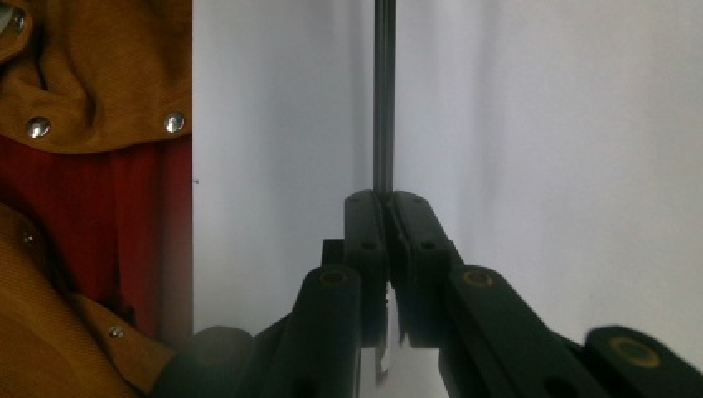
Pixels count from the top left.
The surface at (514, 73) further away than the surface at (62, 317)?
no
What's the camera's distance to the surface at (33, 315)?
Its depth is about 8.2 inches.
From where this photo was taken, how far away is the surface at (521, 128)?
6.0 inches.
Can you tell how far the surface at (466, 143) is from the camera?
Maybe 6.1 inches.
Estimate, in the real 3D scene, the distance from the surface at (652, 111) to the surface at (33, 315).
Looks like 12.9 inches.
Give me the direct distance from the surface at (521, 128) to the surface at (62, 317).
10.7 inches or so.
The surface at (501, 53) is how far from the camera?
6.0 inches from the camera.
